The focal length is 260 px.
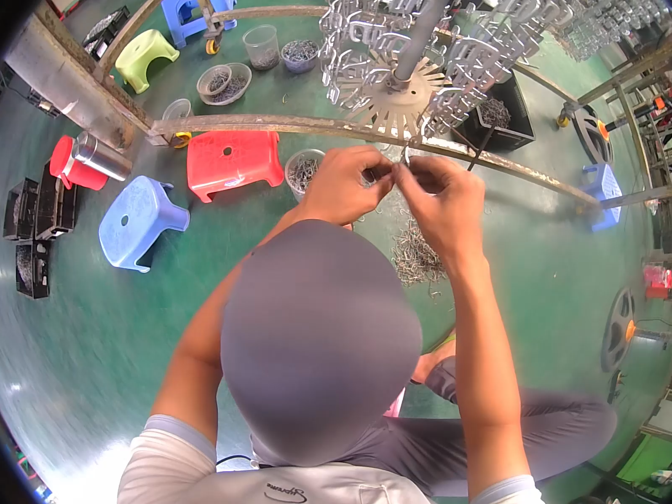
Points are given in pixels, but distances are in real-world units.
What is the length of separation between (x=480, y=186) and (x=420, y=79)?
0.813ft

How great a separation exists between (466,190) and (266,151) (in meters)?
0.473

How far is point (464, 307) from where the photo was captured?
0.855ft

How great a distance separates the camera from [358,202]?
0.290 m

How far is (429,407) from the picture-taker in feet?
2.101

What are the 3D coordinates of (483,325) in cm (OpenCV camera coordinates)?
(16.2, 8.2, 24.6)

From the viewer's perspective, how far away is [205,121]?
49.5 centimetres

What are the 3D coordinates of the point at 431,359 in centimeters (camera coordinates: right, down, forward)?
(24.0, 27.7, 59.3)

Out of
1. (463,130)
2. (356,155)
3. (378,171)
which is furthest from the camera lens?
(463,130)

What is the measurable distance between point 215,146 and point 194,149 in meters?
0.061

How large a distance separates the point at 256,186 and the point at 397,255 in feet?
1.431

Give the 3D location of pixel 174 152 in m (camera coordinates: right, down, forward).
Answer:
(-0.503, -0.302, 0.644)

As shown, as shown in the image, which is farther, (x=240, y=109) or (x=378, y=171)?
(x=240, y=109)

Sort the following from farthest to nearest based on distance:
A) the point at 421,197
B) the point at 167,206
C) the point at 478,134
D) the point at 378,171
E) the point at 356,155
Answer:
the point at 478,134 > the point at 167,206 > the point at 378,171 > the point at 356,155 > the point at 421,197

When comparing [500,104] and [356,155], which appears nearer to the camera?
[356,155]

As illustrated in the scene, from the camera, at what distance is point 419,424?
37.9 centimetres

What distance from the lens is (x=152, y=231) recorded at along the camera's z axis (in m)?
0.517

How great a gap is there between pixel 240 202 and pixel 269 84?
1.261 feet

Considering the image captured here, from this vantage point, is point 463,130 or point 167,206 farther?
point 463,130

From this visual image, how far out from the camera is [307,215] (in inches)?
11.68

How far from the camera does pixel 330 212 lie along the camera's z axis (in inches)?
11.32

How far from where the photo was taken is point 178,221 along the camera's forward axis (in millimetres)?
595

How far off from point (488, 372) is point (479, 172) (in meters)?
0.673
